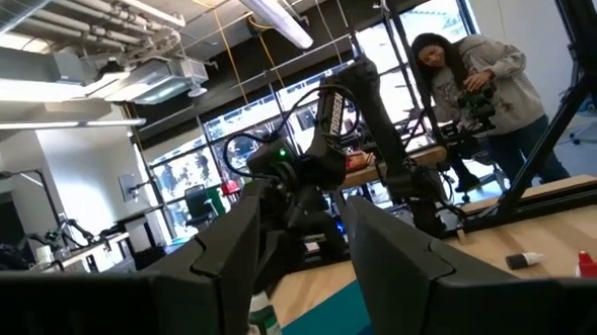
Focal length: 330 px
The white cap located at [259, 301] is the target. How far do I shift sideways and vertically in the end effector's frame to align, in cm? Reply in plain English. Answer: The sideways and vertical offset from the gripper's axis to the white cap located at [259, 301] is 2.8 centimetres to the left and 23.8 centimetres down.
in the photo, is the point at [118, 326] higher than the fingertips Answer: No.
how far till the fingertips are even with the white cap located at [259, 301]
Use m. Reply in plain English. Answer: Counting only the direction the gripper points, the white cap located at [259, 301] is ahead of the jaw tips by 0.209 metres.
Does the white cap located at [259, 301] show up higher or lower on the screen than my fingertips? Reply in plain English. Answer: The white cap located at [259, 301] is lower in the image.
